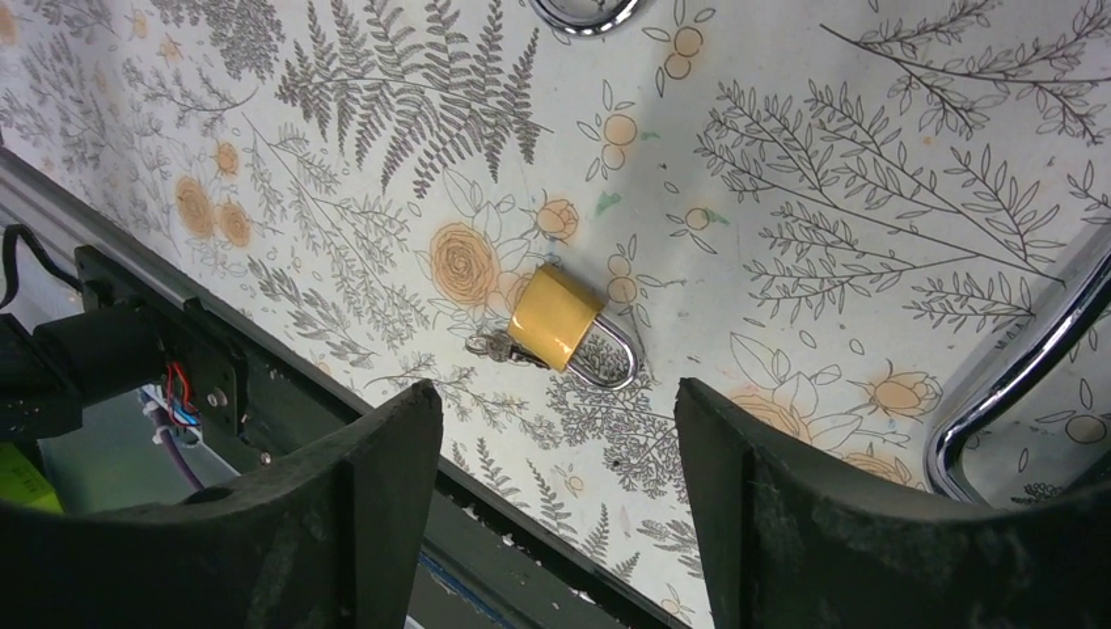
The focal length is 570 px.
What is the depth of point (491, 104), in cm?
22.9
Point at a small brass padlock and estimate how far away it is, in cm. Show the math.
Location: (557, 308)
Edge pixels: (522, 294), (634, 376)
Size in pixels = √((634 − 522)² + (376 − 294)²) = 139 px
Real size ≈ 5.8 cm
Depth = focal length × real size ÷ size in pixels = 570 × 5.8 ÷ 139 = 23.8 cm
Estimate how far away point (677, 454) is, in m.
0.239
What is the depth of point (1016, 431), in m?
0.174
